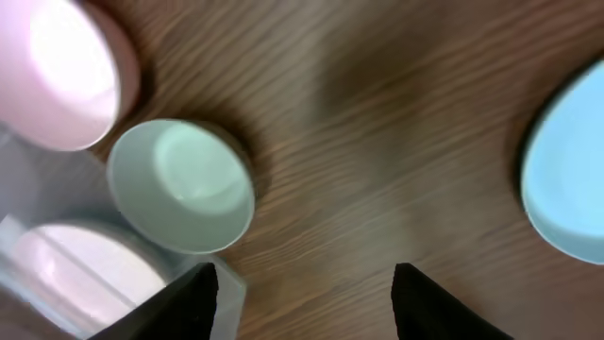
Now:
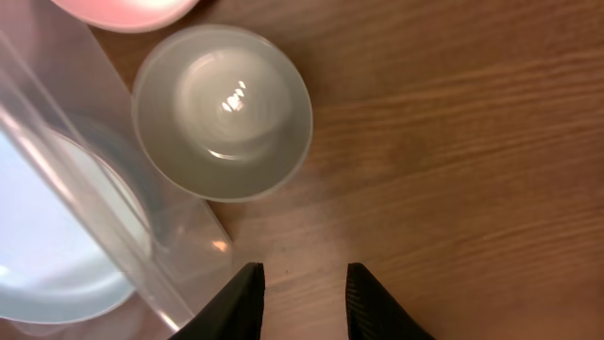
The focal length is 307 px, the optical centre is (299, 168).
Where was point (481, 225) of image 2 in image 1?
[499, 215]
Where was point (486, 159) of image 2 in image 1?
[473, 145]
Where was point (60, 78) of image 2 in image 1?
[81, 182]
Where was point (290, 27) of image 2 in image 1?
[216, 88]
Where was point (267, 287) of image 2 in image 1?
[294, 308]
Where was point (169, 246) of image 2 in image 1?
hidden
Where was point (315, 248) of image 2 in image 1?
[322, 269]
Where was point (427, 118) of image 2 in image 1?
[383, 124]
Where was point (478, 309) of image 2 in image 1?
[538, 304]
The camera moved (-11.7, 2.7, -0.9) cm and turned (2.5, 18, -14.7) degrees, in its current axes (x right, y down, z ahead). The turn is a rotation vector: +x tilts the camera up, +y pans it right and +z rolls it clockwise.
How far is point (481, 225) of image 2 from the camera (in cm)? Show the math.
Same point in image 1: (499, 215)
Lens distortion: small
With the camera's turn undone = (499, 215) rotated by (-2.5, -18, 14.7) degrees = (367, 254)
Parallax in x = 367 − 481 = -114 px
Pixels from centre = 367 − 299 = 68 px
Depth = (focal length × move right − pixels from centre × move ahead) ÷ parallax = (307 × (-11.7) − 68 × (-0.9)) ÷ (-114) = (-3591.9 − (-61.2)) ÷ (-114) = -3530.7 ÷ (-114) = 31.0 cm
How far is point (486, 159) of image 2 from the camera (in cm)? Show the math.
Same point in image 1: (473, 145)
Lens distortion: small
With the camera's turn undone = (473, 145) rotated by (-2.5, -18, 14.7) degrees = (361, 189)
Parallax in x = 361 − 486 = -125 px
Pixels from centre = 361 − 299 = 62 px
Depth = (focal length × move right − pixels from centre × move ahead) ÷ parallax = (307 × (-11.7) − 62 × (-0.9)) ÷ (-125) = (-3591.9 − (-55.8)) ÷ (-125) = -3536.1 ÷ (-125) = 28.3 cm
